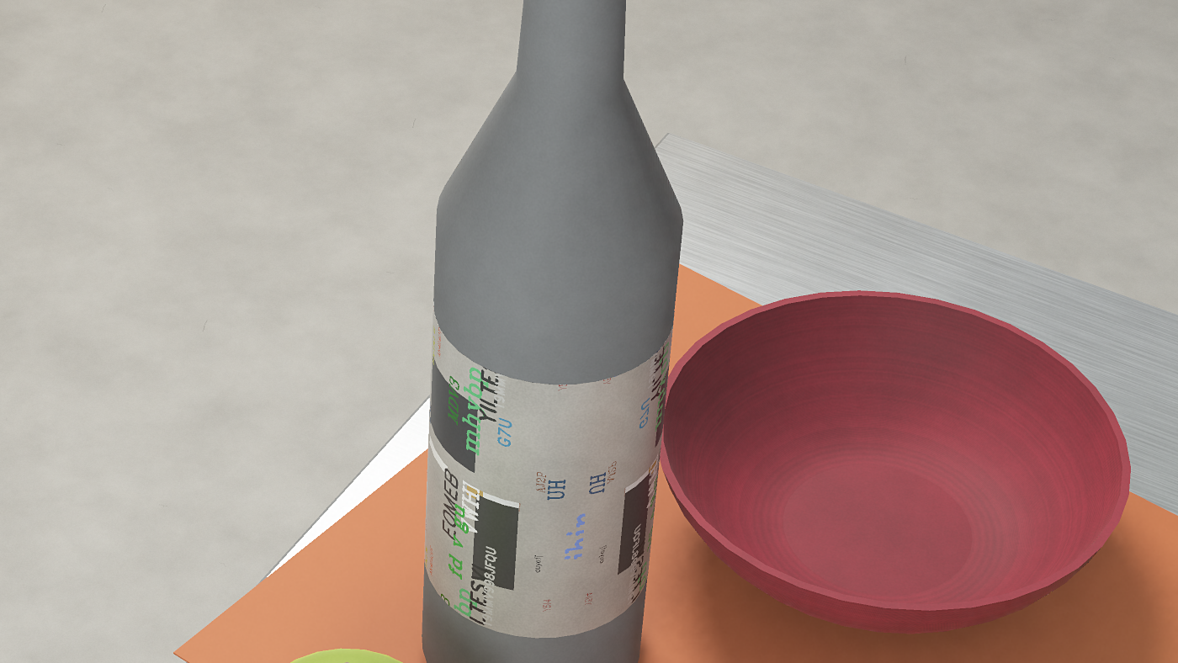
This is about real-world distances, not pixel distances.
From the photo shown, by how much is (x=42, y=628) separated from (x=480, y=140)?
1.059 metres

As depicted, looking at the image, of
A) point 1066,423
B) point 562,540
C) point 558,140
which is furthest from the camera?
point 1066,423

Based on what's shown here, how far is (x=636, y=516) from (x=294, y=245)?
1.251 m

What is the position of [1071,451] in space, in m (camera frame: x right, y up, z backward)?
(0.176, -0.044, -1.092)

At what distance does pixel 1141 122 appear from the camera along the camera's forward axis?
2381mm

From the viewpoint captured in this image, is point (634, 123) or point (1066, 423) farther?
point (1066, 423)

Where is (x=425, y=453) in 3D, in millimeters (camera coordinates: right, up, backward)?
(-61, -45, -1112)

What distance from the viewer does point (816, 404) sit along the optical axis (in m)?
1.125

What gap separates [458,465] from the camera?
95.4cm

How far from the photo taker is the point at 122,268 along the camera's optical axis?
2163 millimetres

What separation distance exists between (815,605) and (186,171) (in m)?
1.321

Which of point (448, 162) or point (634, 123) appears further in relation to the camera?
point (448, 162)

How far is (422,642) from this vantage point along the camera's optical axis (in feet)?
3.388

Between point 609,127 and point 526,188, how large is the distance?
0.030 m

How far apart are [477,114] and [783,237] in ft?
3.704

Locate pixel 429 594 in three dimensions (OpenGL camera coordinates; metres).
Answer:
(-0.054, -0.088, -1.008)

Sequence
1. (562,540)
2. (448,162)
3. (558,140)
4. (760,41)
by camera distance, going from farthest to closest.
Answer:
(760,41) → (448,162) → (562,540) → (558,140)

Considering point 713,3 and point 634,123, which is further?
point 713,3

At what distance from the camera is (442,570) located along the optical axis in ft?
3.248

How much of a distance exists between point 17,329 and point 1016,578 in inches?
46.51

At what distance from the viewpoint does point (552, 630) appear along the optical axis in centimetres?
98.5

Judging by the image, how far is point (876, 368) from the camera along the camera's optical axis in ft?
3.706

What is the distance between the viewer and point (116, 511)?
1969 mm
